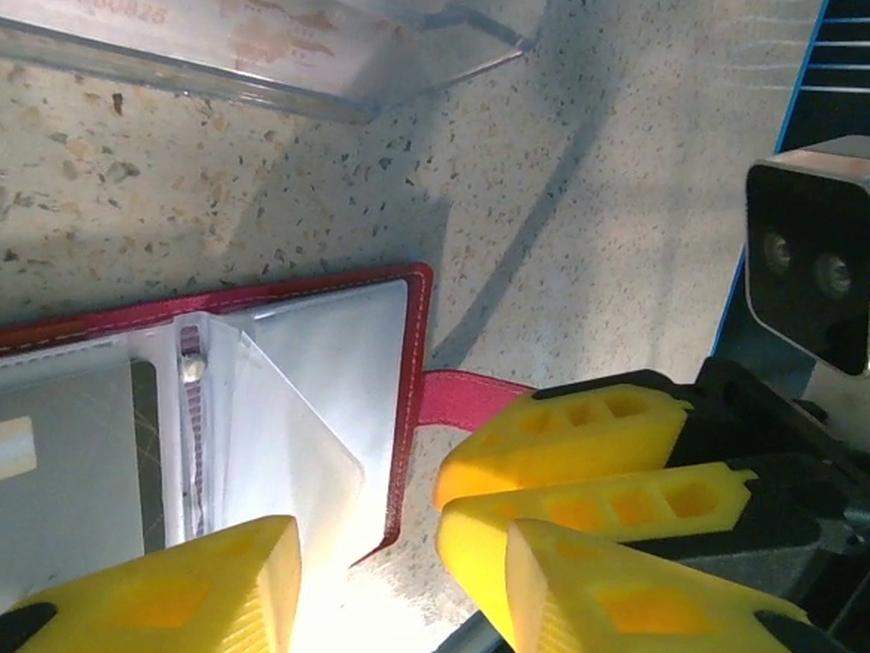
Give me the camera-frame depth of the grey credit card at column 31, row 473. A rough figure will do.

4 in.

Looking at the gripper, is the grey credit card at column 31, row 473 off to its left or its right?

Left.

